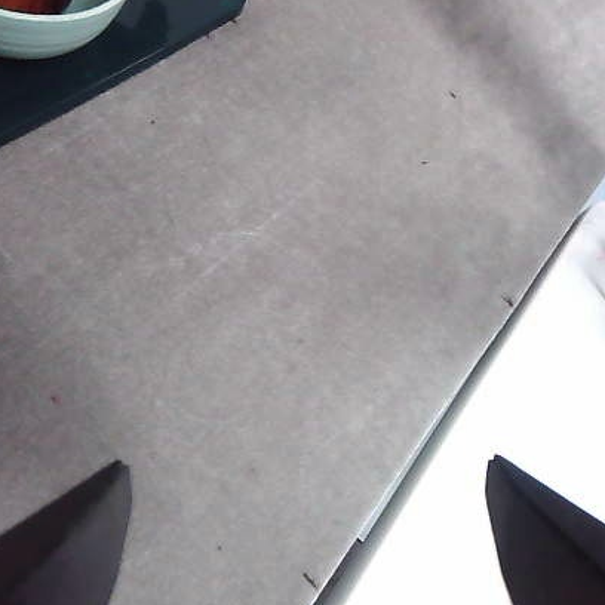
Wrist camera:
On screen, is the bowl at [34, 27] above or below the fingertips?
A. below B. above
B
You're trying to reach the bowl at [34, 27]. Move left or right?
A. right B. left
B
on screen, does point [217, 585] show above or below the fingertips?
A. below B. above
A
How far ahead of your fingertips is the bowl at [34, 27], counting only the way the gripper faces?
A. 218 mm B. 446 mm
A
